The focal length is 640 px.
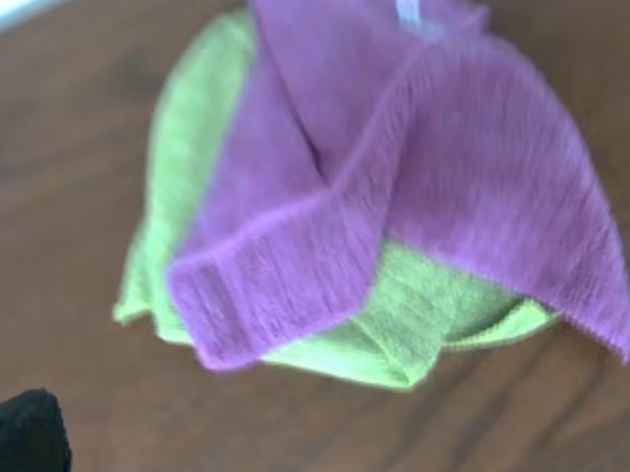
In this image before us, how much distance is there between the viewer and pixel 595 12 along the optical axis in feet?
1.044

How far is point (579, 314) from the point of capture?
25.8 centimetres

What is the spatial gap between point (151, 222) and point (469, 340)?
15.8cm

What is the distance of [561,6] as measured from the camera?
0.323 m

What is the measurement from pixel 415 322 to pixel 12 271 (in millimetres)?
211

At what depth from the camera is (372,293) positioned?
0.933 feet

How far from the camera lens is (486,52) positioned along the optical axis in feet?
0.887

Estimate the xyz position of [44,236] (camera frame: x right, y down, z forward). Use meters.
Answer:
(-0.140, 0.000, 0.347)

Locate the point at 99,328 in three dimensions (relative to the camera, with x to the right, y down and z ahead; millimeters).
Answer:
(-104, 45, 325)

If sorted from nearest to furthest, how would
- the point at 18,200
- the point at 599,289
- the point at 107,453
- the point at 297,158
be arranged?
the point at 599,289 → the point at 297,158 → the point at 107,453 → the point at 18,200

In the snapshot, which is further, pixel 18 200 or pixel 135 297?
pixel 18 200

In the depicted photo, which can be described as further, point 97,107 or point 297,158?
point 97,107

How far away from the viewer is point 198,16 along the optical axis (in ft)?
1.213

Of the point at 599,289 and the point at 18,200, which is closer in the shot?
the point at 599,289

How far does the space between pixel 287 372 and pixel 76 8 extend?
25.4 centimetres

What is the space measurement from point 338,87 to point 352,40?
2.5cm

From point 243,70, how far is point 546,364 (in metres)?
0.195

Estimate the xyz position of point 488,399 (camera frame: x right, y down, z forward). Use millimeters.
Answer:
(76, 71, 275)

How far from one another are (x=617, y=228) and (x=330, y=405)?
0.504 ft

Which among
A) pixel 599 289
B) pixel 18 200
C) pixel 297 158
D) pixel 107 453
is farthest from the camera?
pixel 18 200

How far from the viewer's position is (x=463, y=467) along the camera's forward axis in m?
0.270

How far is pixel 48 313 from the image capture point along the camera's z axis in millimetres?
333

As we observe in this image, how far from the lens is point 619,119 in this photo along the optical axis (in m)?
0.299
